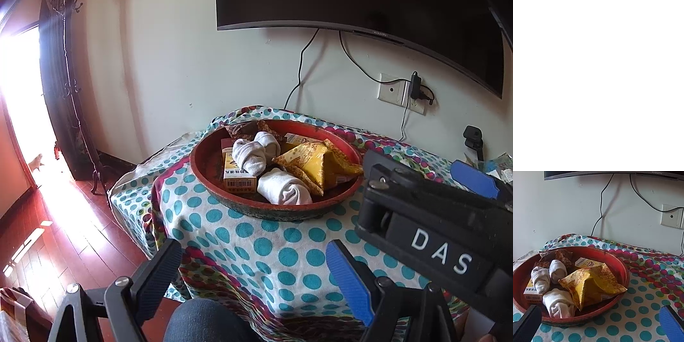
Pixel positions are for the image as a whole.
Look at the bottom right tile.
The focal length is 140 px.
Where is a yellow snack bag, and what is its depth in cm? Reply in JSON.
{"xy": [592, 284], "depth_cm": 28.3}
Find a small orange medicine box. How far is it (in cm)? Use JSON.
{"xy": [531, 293], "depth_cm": 28.8}
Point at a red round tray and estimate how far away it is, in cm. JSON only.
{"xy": [621, 268], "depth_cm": 39.5}
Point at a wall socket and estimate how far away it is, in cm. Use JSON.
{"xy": [680, 218], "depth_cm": 45.5}
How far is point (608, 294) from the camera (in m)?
0.29
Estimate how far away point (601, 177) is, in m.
0.51
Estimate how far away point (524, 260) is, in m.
0.78
